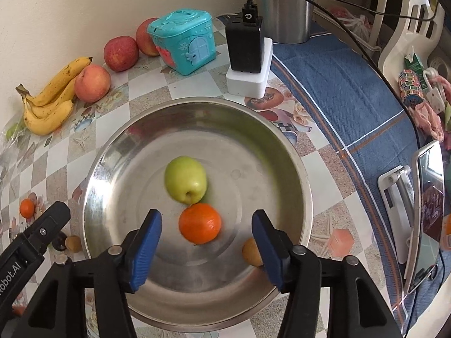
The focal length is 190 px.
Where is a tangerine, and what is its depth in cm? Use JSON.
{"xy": [200, 223], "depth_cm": 15.5}
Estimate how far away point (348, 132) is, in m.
0.185
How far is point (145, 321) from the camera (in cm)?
12.1
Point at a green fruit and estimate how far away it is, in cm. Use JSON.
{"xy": [186, 184], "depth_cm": 17.0}
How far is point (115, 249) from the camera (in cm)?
7.2
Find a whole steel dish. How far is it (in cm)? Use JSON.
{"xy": [203, 288], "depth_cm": 15.5}
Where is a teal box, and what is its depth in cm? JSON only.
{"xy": [183, 34], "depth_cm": 20.6}
